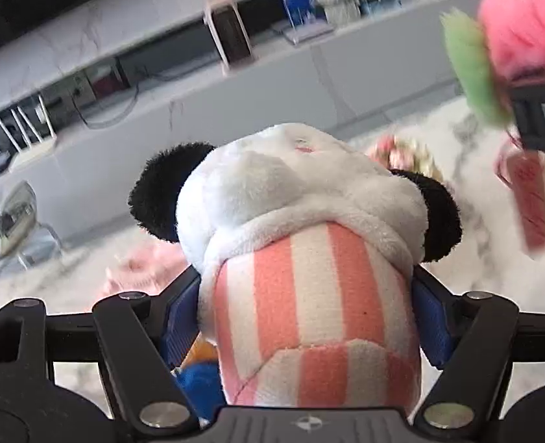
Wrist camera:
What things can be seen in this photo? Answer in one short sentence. There is a plush toy between black gripper fingers, with other colourful soft-looking items around it on a light marble-look surface.
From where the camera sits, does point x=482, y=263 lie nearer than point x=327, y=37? yes
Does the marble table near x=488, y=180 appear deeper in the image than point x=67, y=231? no
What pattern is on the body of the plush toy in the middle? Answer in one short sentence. It has pinkish-red and white stripes.
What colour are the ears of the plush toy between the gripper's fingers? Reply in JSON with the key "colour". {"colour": "black"}
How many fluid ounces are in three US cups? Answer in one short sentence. Three US cups are 24 US fluid ounces.
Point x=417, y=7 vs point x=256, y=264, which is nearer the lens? Point x=256, y=264 is closer to the camera.
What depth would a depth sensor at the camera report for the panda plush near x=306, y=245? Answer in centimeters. Approximately 11.9 cm.
